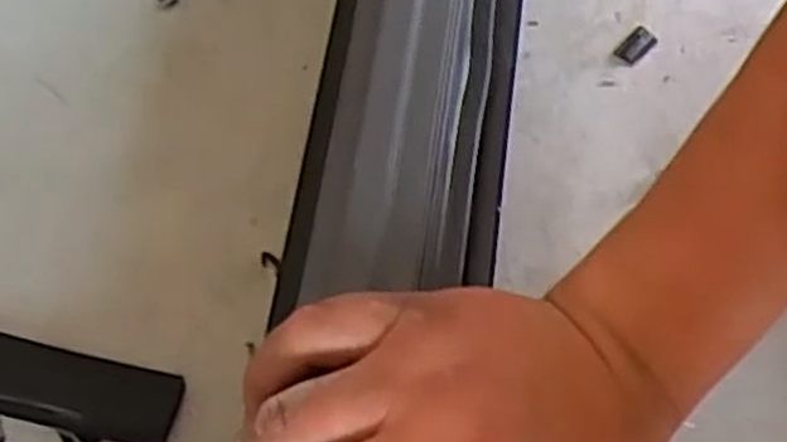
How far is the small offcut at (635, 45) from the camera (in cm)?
42.6
